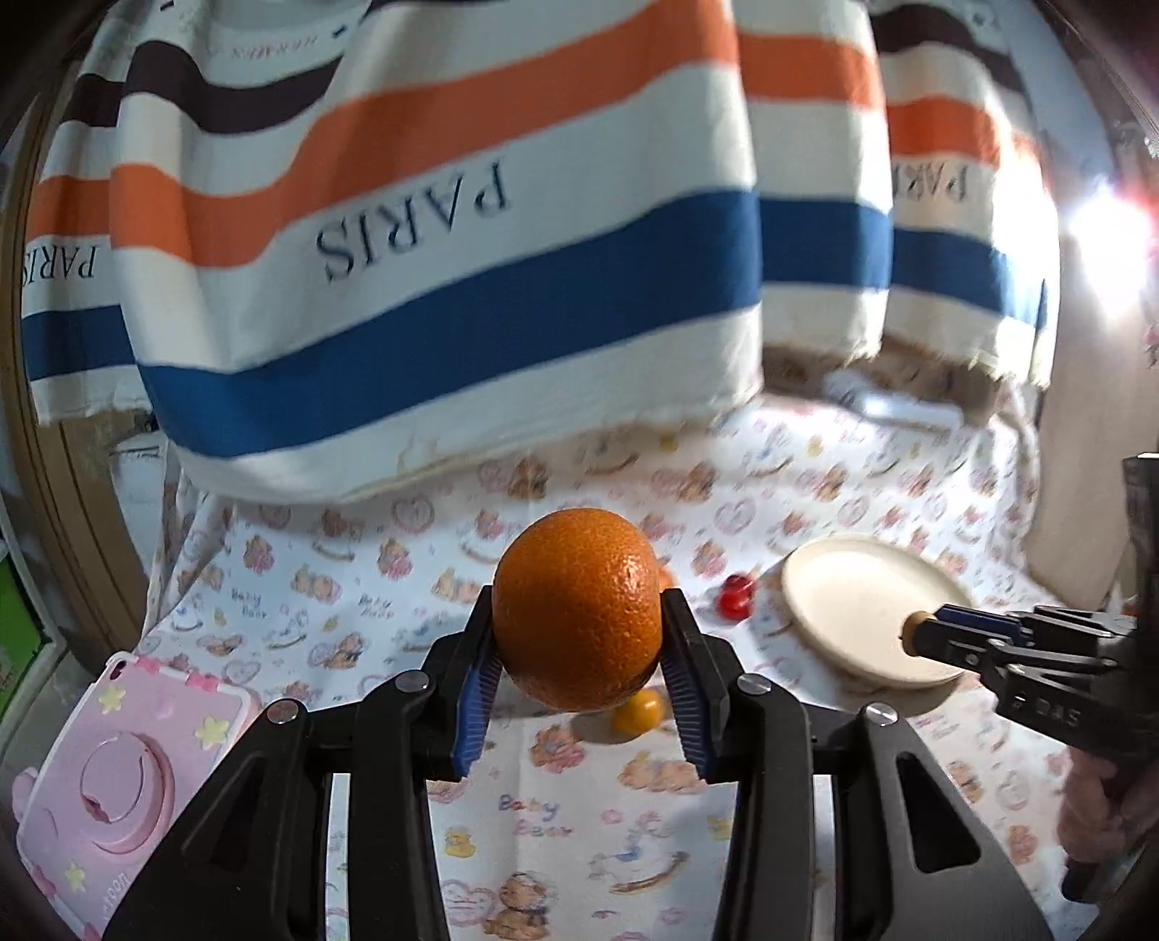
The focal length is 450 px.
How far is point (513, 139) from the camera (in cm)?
19.9
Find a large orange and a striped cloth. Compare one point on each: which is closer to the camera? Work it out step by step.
Large orange: at (577, 583), depth: about 9.1 cm
Striped cloth: at (371, 246), depth: about 21.6 cm
Depths: 9.1 < 21.6
Closer to the camera: large orange
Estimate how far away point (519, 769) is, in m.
0.201
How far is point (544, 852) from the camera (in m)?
0.156
